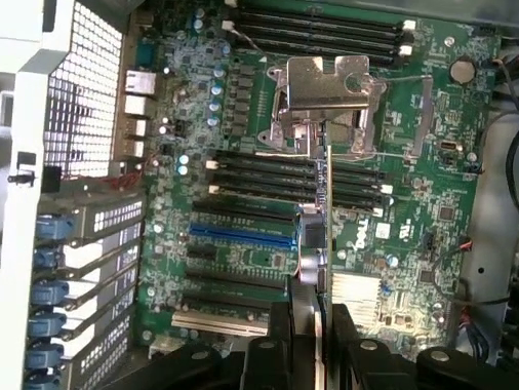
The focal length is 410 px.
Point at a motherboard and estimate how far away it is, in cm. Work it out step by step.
Location: (230, 184)
Edge pixels: (145, 168), (475, 186)
Span in the image = sqrt((475 - 145)**2 + (186 - 168)**2) = 330 px
Actual span ~ 28.8 cm
Depth = focal length * actual span / span in the image = 410 * 28.8 / 330 = 35.8 cm
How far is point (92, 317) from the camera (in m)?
0.283
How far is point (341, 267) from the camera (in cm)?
35.8
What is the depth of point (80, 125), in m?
0.264
